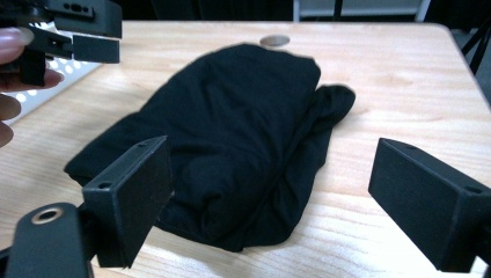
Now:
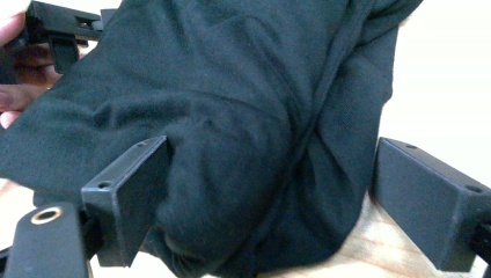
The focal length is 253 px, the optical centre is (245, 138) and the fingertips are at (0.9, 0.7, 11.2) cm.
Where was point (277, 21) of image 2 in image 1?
[268, 115]
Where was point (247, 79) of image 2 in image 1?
[252, 140]
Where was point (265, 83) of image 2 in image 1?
[261, 144]
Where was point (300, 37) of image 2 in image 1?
[279, 125]
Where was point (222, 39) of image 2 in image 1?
[238, 118]
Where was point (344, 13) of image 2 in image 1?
[303, 116]
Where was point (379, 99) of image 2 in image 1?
[316, 163]
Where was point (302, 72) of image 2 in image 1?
[279, 142]
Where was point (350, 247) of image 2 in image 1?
[294, 238]
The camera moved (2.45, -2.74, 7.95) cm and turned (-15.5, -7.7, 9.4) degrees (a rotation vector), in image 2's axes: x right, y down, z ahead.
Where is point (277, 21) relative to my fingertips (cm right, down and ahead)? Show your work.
Match in image 1: (268, 115)
Lens distortion: small, but the point shifts too little to triangulate reliably
Depth: about 10.2 cm
Right of the camera = (x - centre x) * depth / focal length = (277 - 245) * 10.2 / 253 = 1.3 cm
Down from the camera = (y - centre y) * depth / focal length = (21 - 138) * 10.2 / 253 = -4.7 cm
From the fingertips = (right, down, depth) - fingertips = (1.3, -4.7, 10.2) - (0.9, 0.7, 11.2) = (0.4, -5.4, -1.0) cm
If I closed now, would that point be between the fingertips? no
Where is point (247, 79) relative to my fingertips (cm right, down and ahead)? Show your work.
Match in image 1: (252, 140)
Lens distortion: small
Without the rotation = (252, 140) rotated by (15.5, 7.7, -9.4) degrees = (282, 66)
Disparity in x = 282 - 247 = 35 px
Pixels from centre = 282 - 245 = 37 px
Depth = (focal length * move right - pixels from centre * move ahead) / disparity = (253 * 2.45 - 37 * 7.95) / 35 = (619.85 - 294.15) / 35 = 325.7 / 35 = 9.3 cm
Right of the camera = (x - centre x) * depth / focal length = (247 - 245) * 9.3 / 253 = 0.1 cm
Down from the camera = (y - centre y) * depth / focal length = (79 - 138) * 9.3 / 253 = -2.2 cm
From the fingertips = (right, down, depth) - fingertips = (0.1, -2.2, 9.3) - (0.9, 0.7, 11.2) = (-0.8, -2.9, -1.9) cm
If I closed now, would that point be between the fingertips? no
